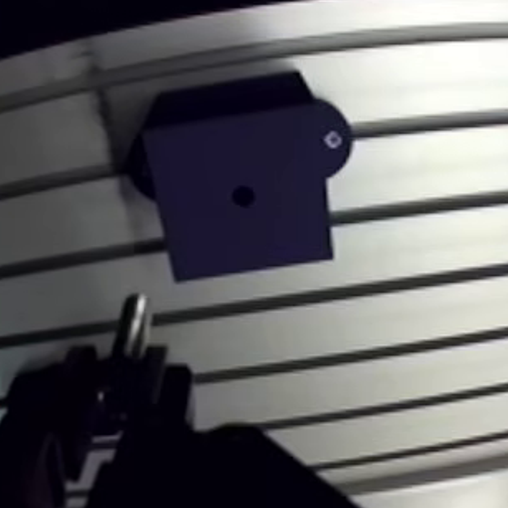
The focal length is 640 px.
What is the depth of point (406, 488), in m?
0.470
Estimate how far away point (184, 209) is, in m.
0.275
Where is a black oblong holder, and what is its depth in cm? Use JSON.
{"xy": [242, 148], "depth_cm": 26.0}
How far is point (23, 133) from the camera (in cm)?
32.2
